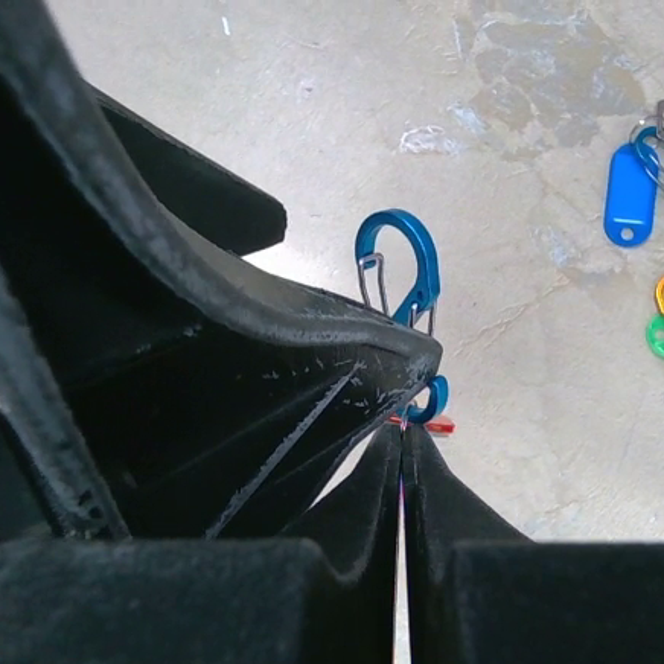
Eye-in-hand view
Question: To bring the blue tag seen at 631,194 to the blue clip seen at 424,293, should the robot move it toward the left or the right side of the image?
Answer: Left

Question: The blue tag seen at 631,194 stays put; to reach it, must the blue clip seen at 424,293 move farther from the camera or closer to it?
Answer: Farther

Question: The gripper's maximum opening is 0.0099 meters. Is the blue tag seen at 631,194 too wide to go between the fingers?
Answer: Yep

